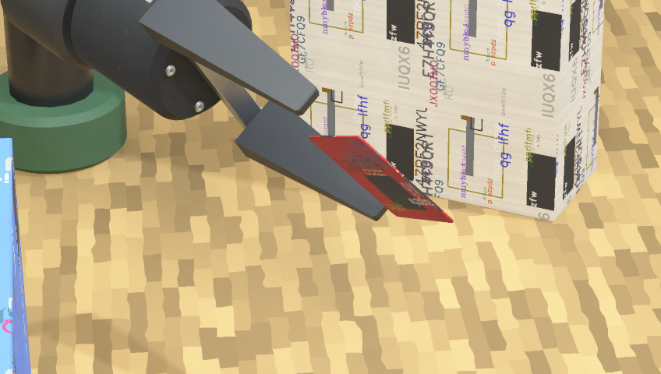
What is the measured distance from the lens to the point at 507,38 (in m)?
1.24

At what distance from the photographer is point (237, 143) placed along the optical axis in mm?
1108

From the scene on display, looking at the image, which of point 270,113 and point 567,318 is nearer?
point 270,113

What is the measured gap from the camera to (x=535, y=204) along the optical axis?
127.4 centimetres

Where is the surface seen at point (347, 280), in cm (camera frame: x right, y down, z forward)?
(0.9, 4.8, 122.3)

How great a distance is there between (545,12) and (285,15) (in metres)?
0.33

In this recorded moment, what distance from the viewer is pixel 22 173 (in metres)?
1.33

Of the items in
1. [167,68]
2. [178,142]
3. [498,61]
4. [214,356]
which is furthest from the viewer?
[178,142]

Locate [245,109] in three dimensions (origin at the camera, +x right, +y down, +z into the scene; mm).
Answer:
(-39, -36, 1102)

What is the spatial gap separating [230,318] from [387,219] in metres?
0.13

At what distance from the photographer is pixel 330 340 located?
3.848 feet

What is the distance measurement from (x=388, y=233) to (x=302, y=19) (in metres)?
0.12

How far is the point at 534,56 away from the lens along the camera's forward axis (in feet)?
4.05

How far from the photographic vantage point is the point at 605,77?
4.699ft

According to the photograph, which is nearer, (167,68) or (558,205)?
(167,68)

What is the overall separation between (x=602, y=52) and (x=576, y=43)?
21.8 centimetres

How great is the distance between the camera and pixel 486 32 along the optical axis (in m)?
1.24

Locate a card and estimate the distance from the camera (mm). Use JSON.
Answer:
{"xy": [379, 178], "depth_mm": 1011}
